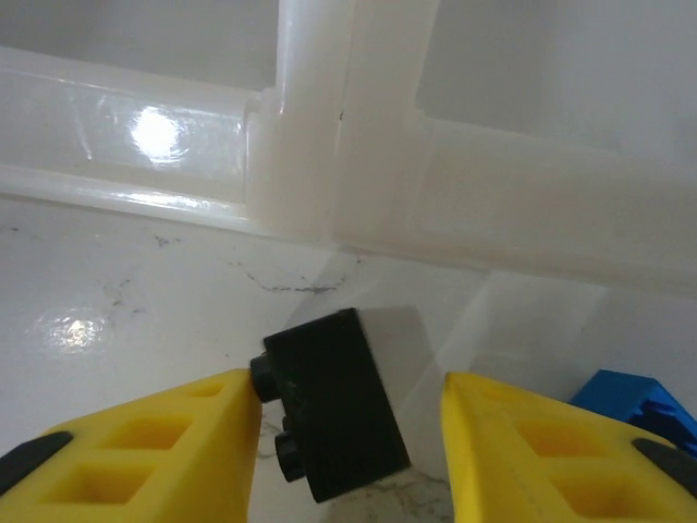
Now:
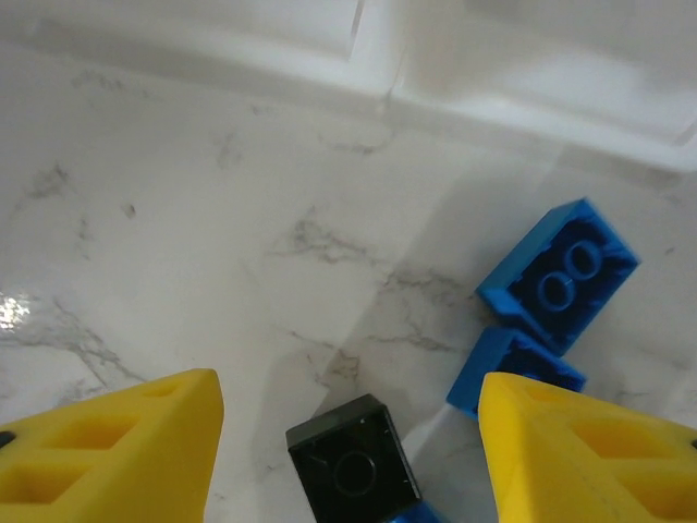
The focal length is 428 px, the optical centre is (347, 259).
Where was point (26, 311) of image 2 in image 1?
out of view
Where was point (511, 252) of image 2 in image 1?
hidden
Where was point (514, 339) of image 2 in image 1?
out of view
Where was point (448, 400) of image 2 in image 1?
out of view
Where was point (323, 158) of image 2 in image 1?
[255, 305]
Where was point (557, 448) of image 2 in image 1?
on the gripper
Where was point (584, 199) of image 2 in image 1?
[654, 381]
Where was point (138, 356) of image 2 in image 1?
out of view
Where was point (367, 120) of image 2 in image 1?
[320, 245]
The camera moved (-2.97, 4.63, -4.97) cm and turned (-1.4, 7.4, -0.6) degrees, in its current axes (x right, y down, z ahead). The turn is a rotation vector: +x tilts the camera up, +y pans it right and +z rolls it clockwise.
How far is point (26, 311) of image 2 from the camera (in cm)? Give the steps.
Same point in image 1: out of view, so can't triangulate
Depth ≈ 13.3 cm
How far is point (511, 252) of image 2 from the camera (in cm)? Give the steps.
Same point in image 1: hidden, so can't triangulate
Depth ≈ 16.3 cm
